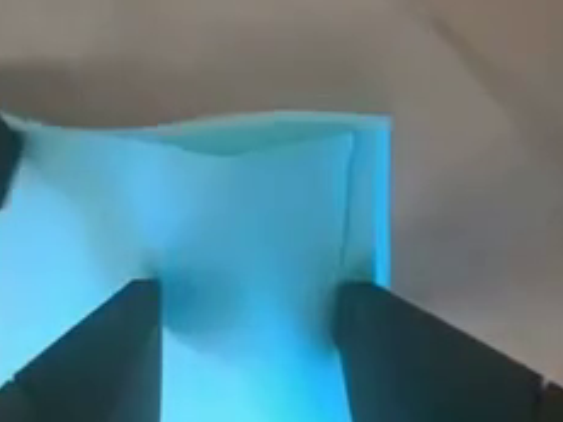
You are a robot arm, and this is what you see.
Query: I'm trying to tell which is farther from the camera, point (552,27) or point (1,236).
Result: point (1,236)
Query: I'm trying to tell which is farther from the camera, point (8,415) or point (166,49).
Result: point (166,49)
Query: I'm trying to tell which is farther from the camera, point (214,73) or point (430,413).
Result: point (214,73)
